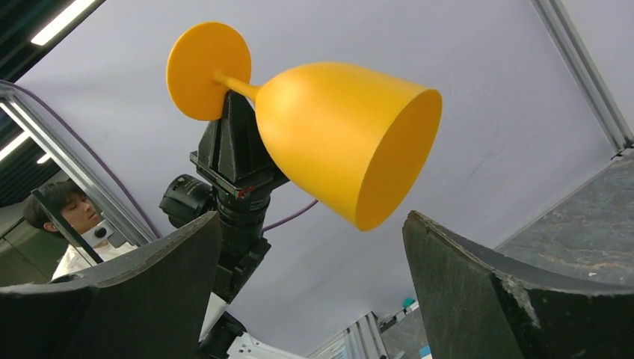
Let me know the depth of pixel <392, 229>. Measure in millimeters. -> 780 mm
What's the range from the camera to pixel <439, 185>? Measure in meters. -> 0.764 m
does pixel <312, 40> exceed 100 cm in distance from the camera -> No
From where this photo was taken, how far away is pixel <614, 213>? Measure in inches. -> 23.5 in
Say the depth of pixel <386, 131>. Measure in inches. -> 5.2 in
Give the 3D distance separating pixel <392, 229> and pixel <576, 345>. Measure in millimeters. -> 744 mm
